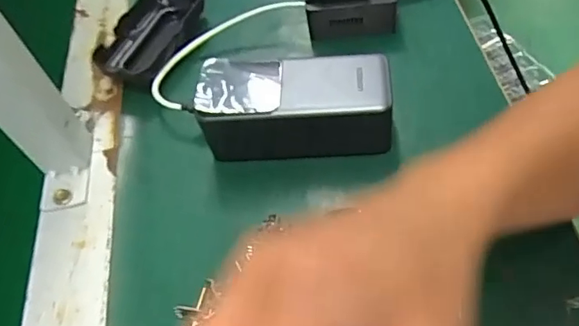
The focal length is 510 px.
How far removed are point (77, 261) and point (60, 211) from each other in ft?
0.14

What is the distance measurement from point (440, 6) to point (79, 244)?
0.34 metres

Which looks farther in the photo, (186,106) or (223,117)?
(186,106)

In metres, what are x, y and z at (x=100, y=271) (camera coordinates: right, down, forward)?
(-0.117, 0.068, 0.341)

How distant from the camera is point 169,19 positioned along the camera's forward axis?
46.6 centimetres

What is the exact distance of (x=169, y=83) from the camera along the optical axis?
0.41 meters

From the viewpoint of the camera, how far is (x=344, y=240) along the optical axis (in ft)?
0.52

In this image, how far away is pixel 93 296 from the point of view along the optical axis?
0.33m

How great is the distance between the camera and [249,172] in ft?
1.22

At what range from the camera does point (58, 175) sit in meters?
0.38

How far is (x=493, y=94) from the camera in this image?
374mm

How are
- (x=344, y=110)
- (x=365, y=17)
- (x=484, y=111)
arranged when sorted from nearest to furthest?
(x=344, y=110) < (x=484, y=111) < (x=365, y=17)

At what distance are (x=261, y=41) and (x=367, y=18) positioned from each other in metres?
0.09

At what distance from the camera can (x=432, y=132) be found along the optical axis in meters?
0.36

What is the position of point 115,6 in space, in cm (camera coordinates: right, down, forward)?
(-15.6, -14.3, 48.6)

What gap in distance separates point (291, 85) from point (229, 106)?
0.143 ft

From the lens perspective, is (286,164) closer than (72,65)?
Yes

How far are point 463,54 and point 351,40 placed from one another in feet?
0.31

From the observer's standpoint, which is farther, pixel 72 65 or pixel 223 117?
pixel 72 65

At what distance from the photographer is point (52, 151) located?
36.5 centimetres

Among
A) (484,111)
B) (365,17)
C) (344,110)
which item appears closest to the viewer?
(344,110)

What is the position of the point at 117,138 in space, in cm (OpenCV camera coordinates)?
(-12.7, -1.9, 40.1)

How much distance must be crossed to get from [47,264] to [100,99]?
0.14 metres
